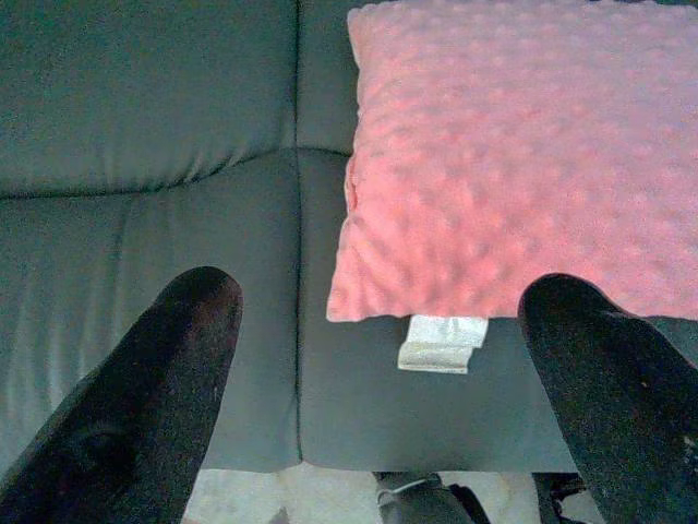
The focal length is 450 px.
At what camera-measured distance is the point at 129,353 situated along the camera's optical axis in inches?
2.68

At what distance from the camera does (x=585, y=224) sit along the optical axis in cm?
23.6

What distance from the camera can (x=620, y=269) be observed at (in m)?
0.24

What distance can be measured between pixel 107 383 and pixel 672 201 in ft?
0.90

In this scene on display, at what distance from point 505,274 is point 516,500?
58.0 centimetres

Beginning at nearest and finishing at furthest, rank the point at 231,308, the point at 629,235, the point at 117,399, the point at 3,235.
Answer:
the point at 117,399 < the point at 231,308 < the point at 629,235 < the point at 3,235

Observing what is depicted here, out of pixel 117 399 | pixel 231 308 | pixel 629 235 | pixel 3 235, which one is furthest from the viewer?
pixel 3 235

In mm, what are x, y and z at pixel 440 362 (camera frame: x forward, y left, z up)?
(289, -57, -65)

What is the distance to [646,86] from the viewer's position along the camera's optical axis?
0.823ft

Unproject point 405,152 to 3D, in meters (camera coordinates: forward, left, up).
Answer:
(0.257, -0.031, 0.064)

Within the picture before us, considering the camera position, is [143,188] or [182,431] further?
[143,188]

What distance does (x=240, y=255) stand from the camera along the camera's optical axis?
0.32m

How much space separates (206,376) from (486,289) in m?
0.19

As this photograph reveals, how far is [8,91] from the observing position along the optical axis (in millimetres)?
337

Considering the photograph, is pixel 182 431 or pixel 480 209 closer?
pixel 182 431

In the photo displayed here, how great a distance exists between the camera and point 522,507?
0.67 m

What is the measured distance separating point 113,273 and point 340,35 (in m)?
0.26

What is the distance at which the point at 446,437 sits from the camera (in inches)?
12.11

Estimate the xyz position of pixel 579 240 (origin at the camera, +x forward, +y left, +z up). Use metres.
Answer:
(0.236, -0.122, 0.012)

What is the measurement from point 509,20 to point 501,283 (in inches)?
6.58

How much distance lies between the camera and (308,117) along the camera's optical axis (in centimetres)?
35.6

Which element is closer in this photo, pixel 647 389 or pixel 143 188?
pixel 647 389
